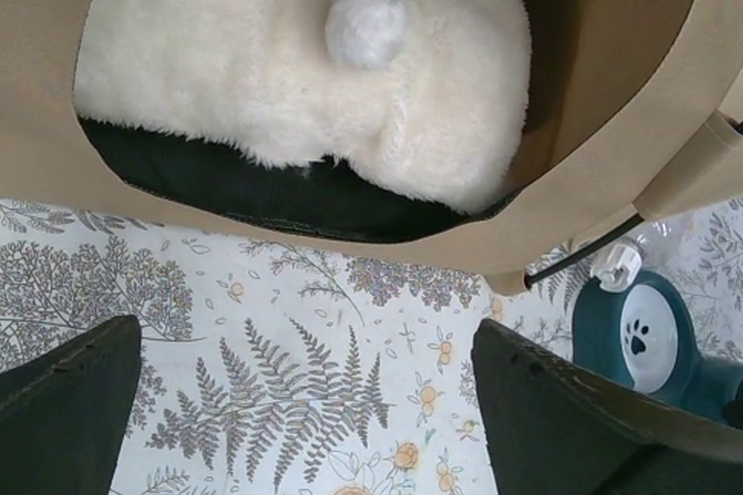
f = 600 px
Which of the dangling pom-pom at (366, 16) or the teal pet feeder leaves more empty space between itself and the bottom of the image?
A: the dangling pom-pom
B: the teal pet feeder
A: the dangling pom-pom
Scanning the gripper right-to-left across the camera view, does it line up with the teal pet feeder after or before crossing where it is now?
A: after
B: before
B: before
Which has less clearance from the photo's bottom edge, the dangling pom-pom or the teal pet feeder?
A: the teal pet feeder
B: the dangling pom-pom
A: the teal pet feeder
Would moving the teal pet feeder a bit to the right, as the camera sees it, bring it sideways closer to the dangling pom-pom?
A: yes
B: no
B: no
